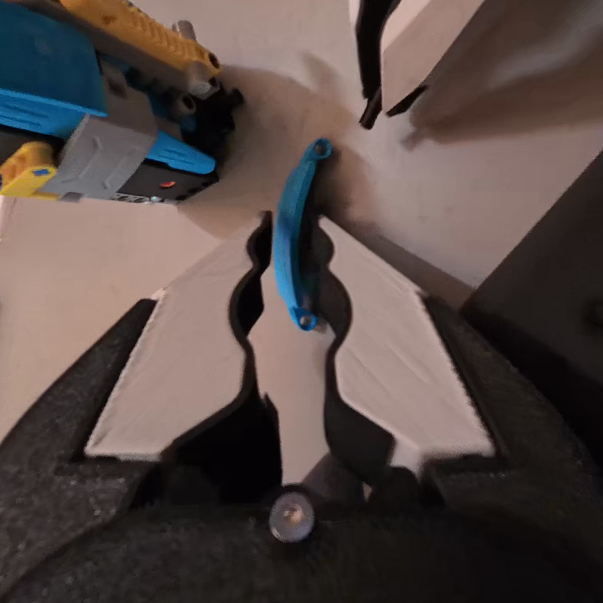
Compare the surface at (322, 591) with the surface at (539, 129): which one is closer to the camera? The surface at (322, 591).
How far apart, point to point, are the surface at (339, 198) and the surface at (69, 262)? 172 mm.
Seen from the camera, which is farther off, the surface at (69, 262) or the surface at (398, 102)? The surface at (69, 262).
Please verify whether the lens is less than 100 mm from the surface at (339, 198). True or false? False.
